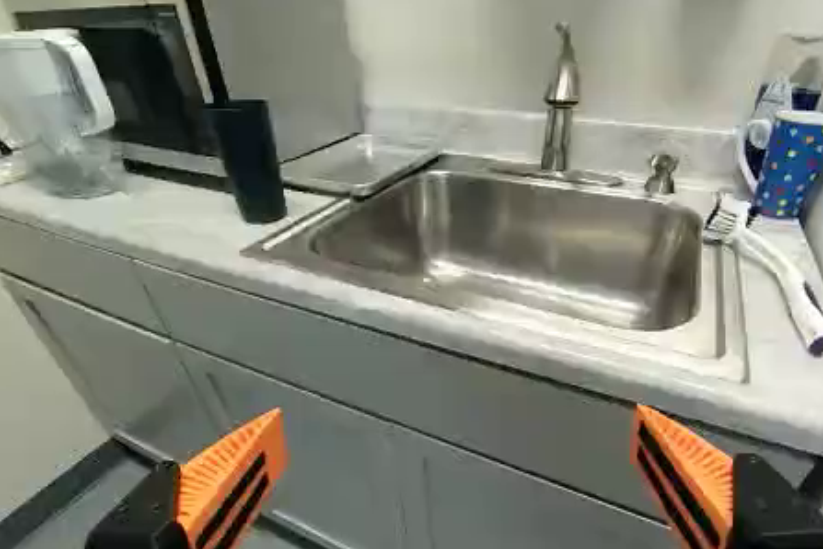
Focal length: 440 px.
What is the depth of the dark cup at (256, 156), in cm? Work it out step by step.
Physical size ≈ 7.6 cm
Edges: (223, 164), (277, 152)
Size in pixels = √((277 − 223)² + (164 − 152)²) = 55 px
Depth = focal length × physical size ÷ size in pixels = 440 × 7.6 ÷ 55 = 60.8 cm
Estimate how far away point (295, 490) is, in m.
0.901
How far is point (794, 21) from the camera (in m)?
0.655
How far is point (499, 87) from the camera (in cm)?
89.2
